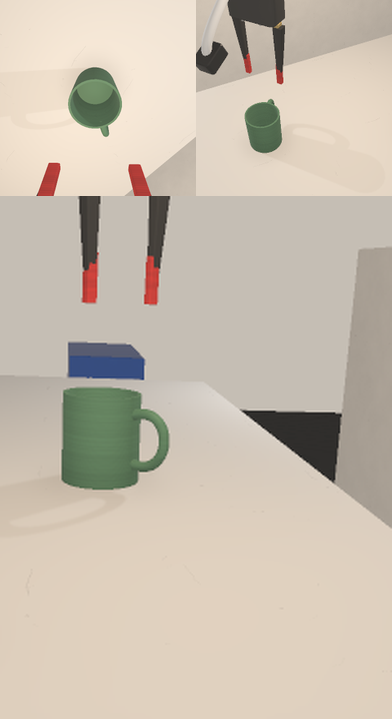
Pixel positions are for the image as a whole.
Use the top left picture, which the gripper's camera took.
The estimated depth of the mug at (95, 99) from the camera is 29.3 centimeters.
Seen from the camera, the spot at (4, 86) lies at a depth of 28.4 centimeters.
From the look of it, the spot at (60, 85) is 28.5 centimeters from the camera.
The spot at (4, 117) appears at a camera distance of 30.8 centimeters.
Straight-line distance, the spot at (53, 28) to the mug at (95, 99): 14.4 centimeters.
Looking at the spot at (26, 150) and the spot at (53, 28), the one further back is the spot at (26, 150).
The z-distance from the camera to the spot at (119, 56) is 26.8 centimeters.
